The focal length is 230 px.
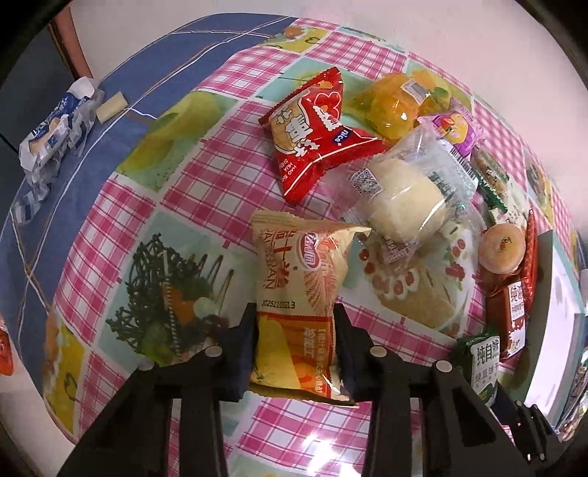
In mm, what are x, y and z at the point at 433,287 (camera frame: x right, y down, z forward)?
(85, 21, 117)

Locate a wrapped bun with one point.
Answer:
(404, 205)

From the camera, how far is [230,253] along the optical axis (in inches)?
4.41

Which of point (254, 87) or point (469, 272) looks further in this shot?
point (254, 87)

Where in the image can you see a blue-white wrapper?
(52, 128)

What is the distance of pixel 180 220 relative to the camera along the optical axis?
0.114m

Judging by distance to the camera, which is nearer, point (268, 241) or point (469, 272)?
point (268, 241)

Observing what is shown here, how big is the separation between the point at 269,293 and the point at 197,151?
0.103m

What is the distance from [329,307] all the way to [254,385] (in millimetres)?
47

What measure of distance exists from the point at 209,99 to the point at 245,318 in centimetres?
16.5

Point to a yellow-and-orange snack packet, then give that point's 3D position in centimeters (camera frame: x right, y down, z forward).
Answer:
(298,264), at (0.2, 0.5, 8.9)

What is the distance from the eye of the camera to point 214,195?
11.9 centimetres

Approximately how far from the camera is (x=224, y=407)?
91 mm

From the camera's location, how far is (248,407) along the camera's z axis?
93 millimetres

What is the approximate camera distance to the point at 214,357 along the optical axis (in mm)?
74

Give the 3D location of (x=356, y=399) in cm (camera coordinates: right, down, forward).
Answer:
(2.2, 5.2, 6.5)

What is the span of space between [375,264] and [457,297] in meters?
0.066

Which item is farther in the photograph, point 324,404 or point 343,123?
point 343,123

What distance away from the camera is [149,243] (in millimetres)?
109

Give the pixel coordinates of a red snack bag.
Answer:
[312,132]

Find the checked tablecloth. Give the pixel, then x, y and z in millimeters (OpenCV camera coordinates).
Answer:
(206, 191), at (-50, -35, 120)

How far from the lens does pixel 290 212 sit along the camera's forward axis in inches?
4.73
